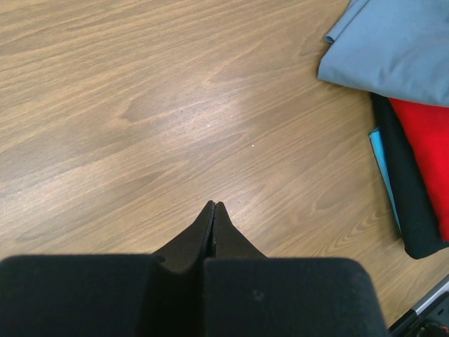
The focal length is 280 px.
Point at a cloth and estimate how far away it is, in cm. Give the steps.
Position in the image: (417, 217)
Opposite edges: (373, 109), (429, 254)
Size in the image = sqrt((429 - 373)**2 + (254 - 109)**2) = 155 px
True size ~ 23.0 cm
Depth = focal length * true size / size in the image = 280 * 23.0 / 155 = 41.5 cm
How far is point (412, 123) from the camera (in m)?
0.36
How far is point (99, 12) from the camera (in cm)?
27.7
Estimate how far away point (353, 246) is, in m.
0.41
